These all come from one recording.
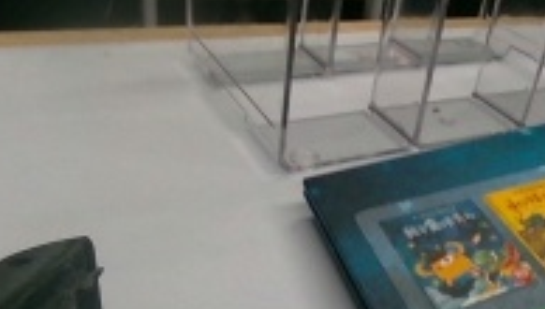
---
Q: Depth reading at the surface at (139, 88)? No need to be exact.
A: From where the picture was taken, the surface at (139, 88) is about 0.37 metres away.
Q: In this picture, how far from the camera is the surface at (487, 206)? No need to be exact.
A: The camera depth at the surface at (487, 206) is 0.24 metres.
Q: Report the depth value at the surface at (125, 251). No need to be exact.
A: The distance from the camera to the surface at (125, 251) is 0.24 metres.
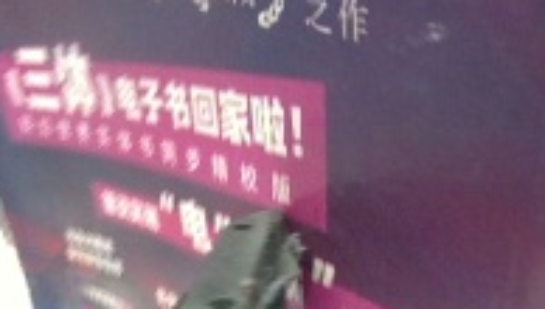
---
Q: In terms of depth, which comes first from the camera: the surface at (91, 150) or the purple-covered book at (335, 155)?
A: Of the surface at (91, 150) and the purple-covered book at (335, 155), the lower depth value goes to the purple-covered book at (335, 155).
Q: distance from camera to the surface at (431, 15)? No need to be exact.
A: The camera's distance to the surface at (431, 15) comes out to 0.09 metres.
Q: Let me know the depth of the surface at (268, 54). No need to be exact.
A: As far as I can tell, the surface at (268, 54) is 0.12 metres from the camera.
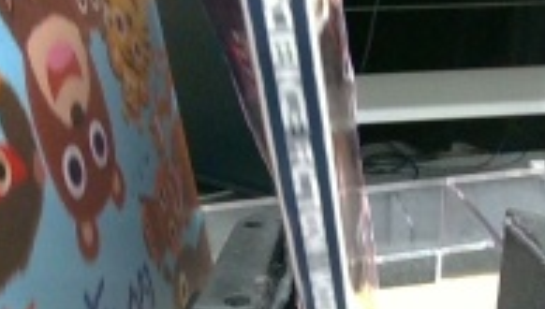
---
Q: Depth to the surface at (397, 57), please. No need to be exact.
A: Seen from the camera, the surface at (397, 57) lies at a depth of 1.86 metres.
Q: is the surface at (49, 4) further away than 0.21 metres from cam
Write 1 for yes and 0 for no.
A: 0
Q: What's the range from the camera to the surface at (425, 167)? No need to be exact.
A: The surface at (425, 167) has a depth from the camera of 2.04 metres.
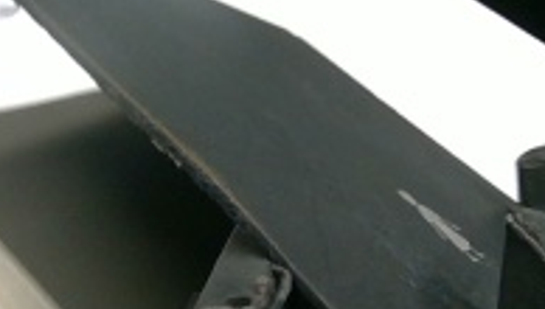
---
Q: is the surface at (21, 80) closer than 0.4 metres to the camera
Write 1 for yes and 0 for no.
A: 1
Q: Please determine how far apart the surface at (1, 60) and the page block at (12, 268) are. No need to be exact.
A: The vector from the surface at (1, 60) to the page block at (12, 268) has a length of 0.12 metres.
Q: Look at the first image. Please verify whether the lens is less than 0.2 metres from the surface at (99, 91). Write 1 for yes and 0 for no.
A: 0
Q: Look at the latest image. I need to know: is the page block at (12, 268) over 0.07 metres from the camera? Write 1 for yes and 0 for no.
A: 1
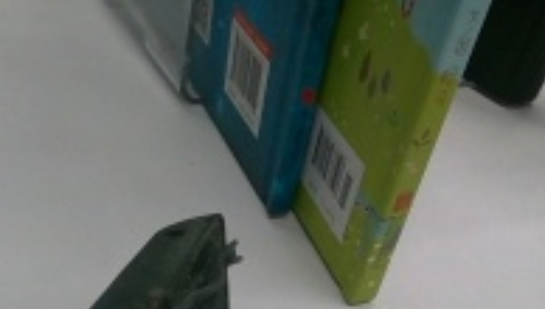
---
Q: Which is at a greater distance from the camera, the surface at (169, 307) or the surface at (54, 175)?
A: Between the surface at (169, 307) and the surface at (54, 175), the object deeper in the scene is the surface at (54, 175).
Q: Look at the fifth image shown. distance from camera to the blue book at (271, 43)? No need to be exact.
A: The picture puts the blue book at (271, 43) at a depth of 0.21 metres.
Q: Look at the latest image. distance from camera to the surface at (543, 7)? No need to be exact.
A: Along the camera's viewing axis, the surface at (543, 7) is 0.33 metres out.
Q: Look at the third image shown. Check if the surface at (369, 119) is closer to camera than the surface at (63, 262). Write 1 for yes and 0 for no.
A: 0
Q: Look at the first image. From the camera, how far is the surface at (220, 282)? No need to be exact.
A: As far as I can tell, the surface at (220, 282) is 0.23 metres from the camera.
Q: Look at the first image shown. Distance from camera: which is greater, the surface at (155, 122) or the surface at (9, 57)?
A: For the surface at (155, 122) versus the surface at (9, 57), the deeper object is the surface at (9, 57).
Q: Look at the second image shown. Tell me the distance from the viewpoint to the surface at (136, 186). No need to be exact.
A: From where the picture was taken, the surface at (136, 186) is about 0.16 metres away.
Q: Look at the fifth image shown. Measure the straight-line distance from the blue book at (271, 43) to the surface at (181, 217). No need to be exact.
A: The real-world distance between the blue book at (271, 43) and the surface at (181, 217) is approximately 0.07 metres.
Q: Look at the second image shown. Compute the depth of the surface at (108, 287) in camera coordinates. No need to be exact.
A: The surface at (108, 287) sits 0.19 metres from the camera.
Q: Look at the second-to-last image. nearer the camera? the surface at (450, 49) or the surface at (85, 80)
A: Of the surface at (450, 49) and the surface at (85, 80), nearest the camera position is the surface at (85, 80).
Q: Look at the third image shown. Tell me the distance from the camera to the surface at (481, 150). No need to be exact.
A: From the lens, the surface at (481, 150) is about 2.13 metres away.
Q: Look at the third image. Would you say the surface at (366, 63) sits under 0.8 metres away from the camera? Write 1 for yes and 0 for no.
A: 0
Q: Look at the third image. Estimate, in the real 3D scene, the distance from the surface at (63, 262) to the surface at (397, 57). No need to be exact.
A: Taking depth into account, the surface at (63, 262) and the surface at (397, 57) are 1.80 metres apart.
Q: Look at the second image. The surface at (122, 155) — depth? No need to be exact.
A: The distance between the lens and the surface at (122, 155) is 0.16 metres.
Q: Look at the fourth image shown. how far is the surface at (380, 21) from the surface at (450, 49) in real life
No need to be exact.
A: The direct distance between the surface at (450, 49) and the surface at (380, 21) works out to 0.05 metres.
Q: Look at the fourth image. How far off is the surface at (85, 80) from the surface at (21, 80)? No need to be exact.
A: A string stretched from the surface at (21, 80) to the surface at (85, 80) would measure 0.02 metres.
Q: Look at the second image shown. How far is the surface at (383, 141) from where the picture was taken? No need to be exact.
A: The range from the camera to the surface at (383, 141) is 0.10 metres.
